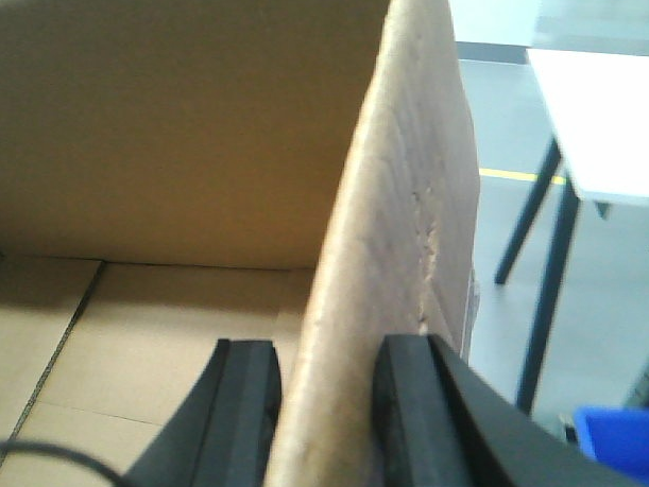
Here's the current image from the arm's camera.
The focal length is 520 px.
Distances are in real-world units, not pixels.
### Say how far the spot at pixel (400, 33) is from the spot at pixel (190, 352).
approx. 10.5 inches

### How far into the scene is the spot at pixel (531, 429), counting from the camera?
approx. 3.0 inches

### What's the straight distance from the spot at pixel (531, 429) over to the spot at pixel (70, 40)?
approx. 8.7 inches

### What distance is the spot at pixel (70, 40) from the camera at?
approx. 8.4 inches

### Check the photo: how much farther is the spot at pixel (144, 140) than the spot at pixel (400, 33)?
approx. 5.4 inches

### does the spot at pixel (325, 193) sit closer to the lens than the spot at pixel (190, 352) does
yes

